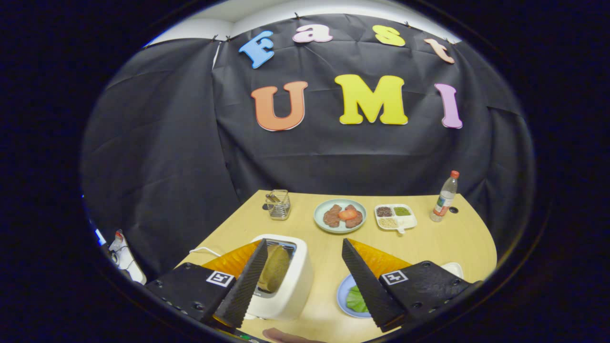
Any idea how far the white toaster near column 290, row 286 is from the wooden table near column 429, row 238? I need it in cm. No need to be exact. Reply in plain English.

50 cm or so.

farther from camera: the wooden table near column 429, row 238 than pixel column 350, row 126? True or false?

false

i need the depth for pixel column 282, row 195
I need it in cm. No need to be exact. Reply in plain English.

I'd estimate 63 cm.

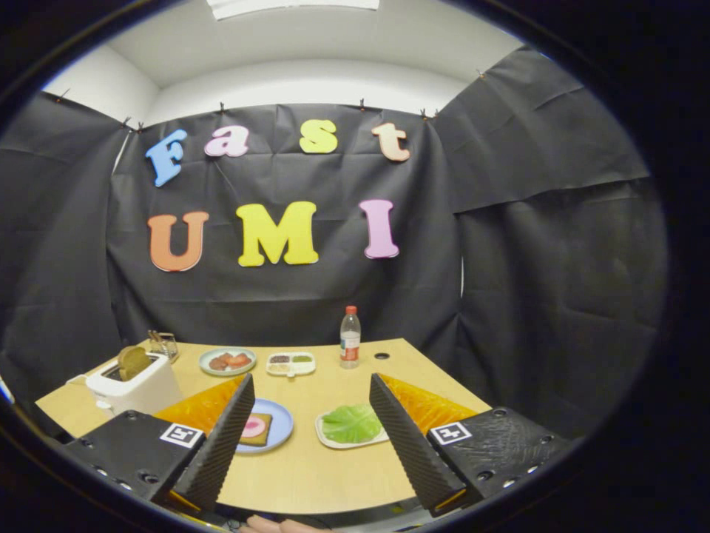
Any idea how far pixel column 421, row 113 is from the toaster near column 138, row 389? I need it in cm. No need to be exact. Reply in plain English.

189 cm or so.

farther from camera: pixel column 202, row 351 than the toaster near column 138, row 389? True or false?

true

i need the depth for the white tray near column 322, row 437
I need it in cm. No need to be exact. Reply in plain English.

I'd estimate 36 cm.

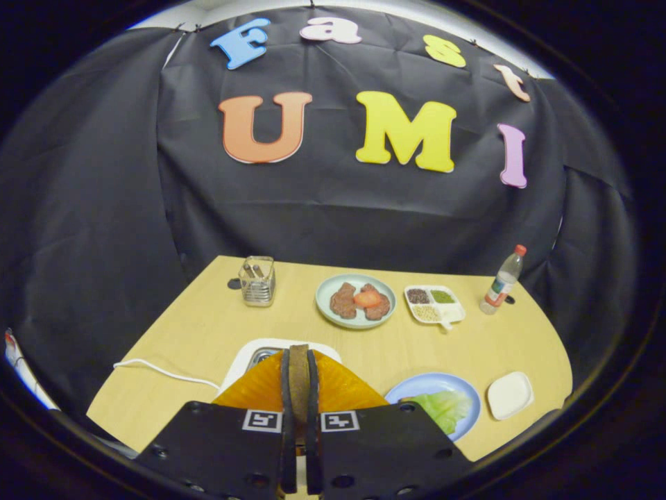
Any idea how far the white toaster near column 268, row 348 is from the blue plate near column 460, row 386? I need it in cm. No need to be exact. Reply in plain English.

36 cm or so.

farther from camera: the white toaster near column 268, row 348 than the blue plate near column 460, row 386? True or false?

false

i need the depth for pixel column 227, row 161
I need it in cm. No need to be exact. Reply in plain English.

I'd estimate 67 cm.

